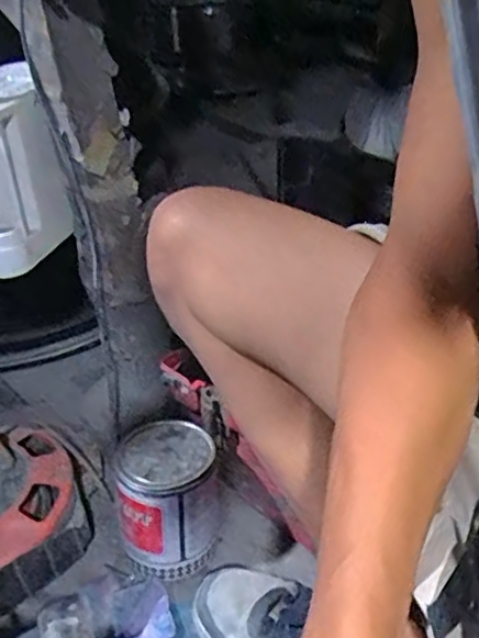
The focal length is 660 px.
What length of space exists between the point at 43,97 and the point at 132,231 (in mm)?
157

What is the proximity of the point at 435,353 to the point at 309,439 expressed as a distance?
165 millimetres

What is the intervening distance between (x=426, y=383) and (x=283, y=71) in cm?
125.7

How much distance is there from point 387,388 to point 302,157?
452 mm

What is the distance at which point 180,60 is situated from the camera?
152.3 centimetres

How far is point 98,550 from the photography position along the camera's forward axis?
725mm

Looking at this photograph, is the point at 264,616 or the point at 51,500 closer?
the point at 264,616

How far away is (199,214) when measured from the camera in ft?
1.66

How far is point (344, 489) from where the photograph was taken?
34.5cm

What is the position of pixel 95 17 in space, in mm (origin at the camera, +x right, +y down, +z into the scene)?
(-124, -260, 563)

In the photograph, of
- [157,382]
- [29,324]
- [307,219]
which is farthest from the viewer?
[29,324]

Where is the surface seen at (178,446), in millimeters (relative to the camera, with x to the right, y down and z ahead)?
(-62, 130, 684)

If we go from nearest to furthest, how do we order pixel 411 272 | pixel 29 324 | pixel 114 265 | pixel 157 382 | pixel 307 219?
pixel 411 272 < pixel 307 219 < pixel 114 265 < pixel 157 382 < pixel 29 324

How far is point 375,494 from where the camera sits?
329 millimetres

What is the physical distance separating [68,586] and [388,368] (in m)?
0.49

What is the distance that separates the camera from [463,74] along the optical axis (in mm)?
263

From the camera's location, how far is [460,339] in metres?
0.37

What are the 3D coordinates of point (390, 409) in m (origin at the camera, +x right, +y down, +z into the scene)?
(0.081, 0.048, 0.348)

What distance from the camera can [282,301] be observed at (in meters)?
0.51

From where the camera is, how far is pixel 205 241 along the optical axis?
506 mm

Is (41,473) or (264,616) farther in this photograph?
(41,473)

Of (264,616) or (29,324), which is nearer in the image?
(264,616)

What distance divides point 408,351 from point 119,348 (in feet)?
1.51
